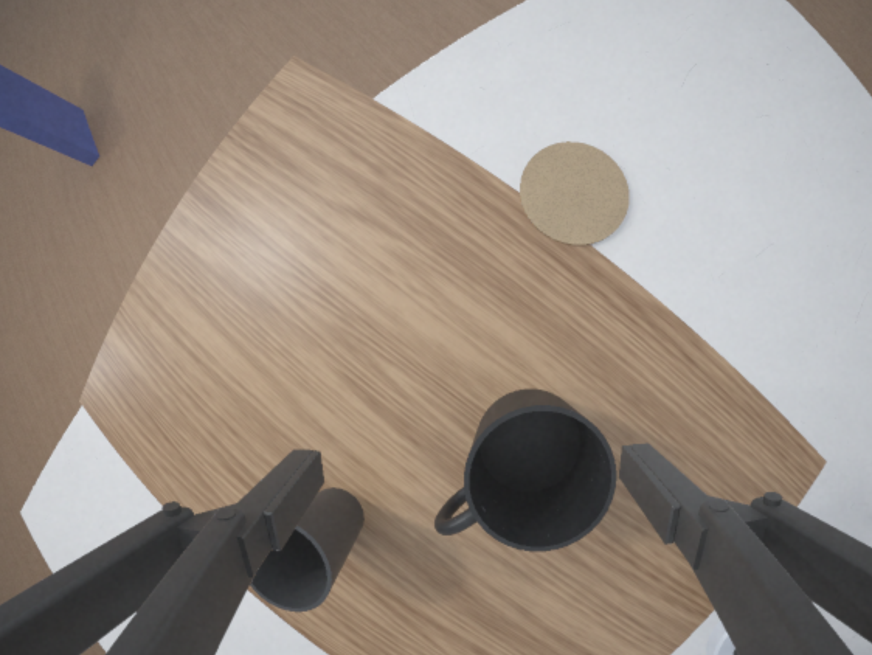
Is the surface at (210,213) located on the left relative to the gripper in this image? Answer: yes
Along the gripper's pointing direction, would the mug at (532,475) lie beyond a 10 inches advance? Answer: no
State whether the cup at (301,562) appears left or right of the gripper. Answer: left
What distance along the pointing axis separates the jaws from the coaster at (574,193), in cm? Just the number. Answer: 23.2
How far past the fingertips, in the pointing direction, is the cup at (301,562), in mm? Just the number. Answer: 149
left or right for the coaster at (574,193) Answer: right
